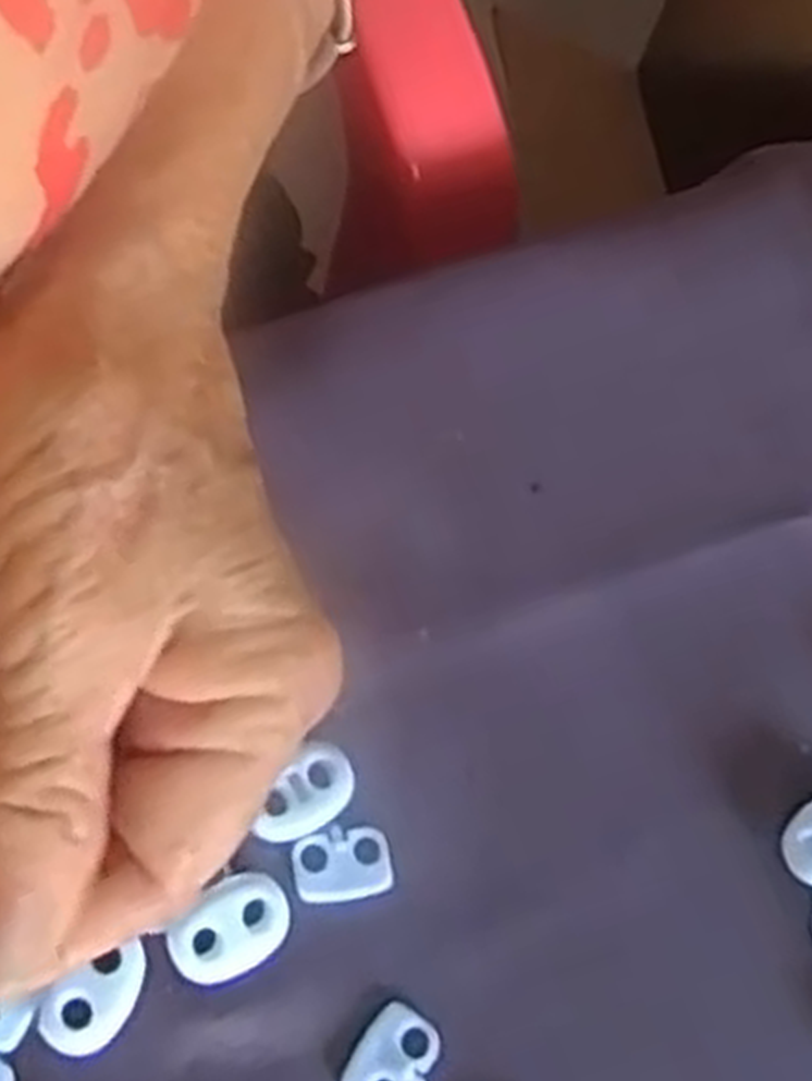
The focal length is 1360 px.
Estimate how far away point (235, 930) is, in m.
0.24
